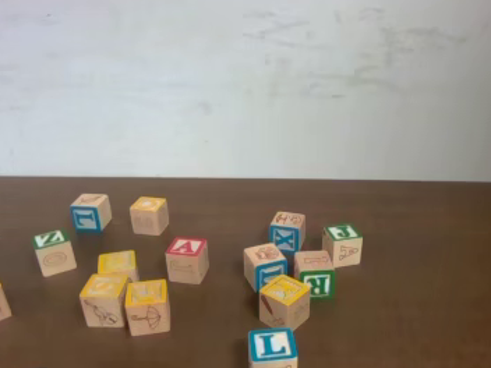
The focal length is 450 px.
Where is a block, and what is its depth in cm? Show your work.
Position in the image: (269, 343)
Edges: (250, 361), (298, 359)
Size in the image = √((298 - 250)² + (361 - 359)²) = 48 px
Real size ≈ 3.1 cm
Depth = focal length · real size / size in the image = 450 · 3.1 / 48 = 29.1 cm
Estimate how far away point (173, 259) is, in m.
0.41
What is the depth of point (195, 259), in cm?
40.3
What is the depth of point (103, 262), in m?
0.39
